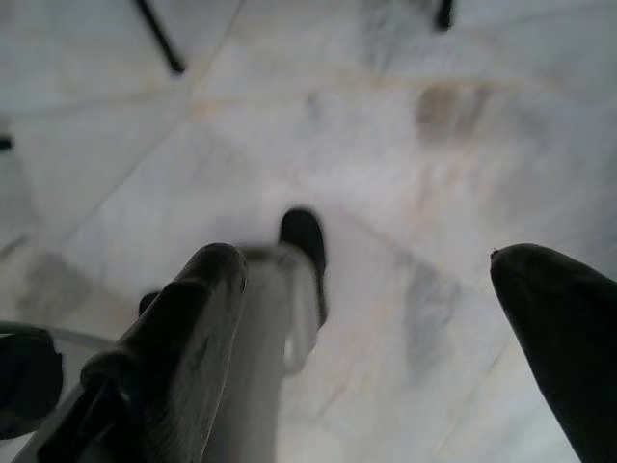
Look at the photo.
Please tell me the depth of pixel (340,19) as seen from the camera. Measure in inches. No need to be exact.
23 inches
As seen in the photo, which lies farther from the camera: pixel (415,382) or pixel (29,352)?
Pixel (415,382)
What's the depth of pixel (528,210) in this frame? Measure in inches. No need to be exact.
23 inches
